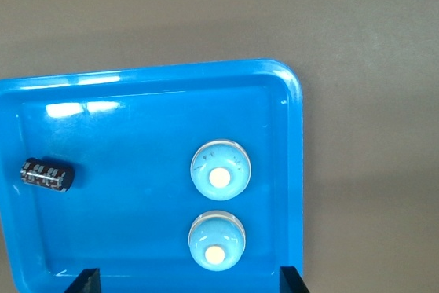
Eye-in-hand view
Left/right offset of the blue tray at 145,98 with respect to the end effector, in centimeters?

5.6 centimetres to the left

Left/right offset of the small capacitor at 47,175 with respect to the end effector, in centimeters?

16.2 centimetres to the left

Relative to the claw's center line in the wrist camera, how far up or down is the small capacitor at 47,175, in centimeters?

2.7 centimetres up

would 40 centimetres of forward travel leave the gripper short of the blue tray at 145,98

No

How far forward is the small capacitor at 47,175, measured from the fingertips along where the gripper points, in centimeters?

About 16.6 centimetres

